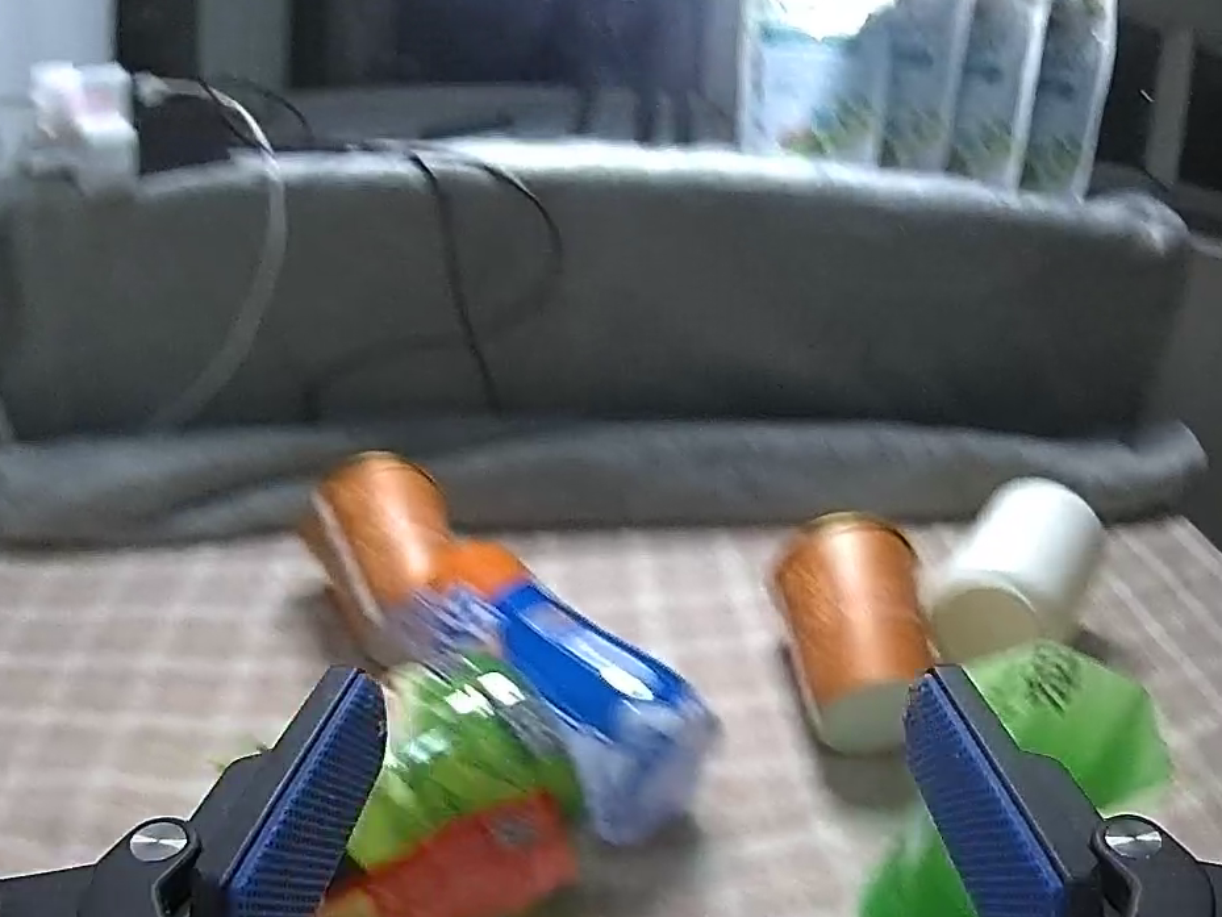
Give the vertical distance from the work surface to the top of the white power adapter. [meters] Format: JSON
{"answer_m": 0.264}
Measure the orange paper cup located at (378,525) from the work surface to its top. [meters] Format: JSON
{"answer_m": 0.066}
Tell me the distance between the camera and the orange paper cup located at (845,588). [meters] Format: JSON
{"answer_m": 0.322}
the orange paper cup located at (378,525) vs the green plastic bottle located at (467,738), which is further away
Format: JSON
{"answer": "orange paper cup"}
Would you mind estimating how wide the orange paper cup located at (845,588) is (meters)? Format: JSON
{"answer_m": 0.057}
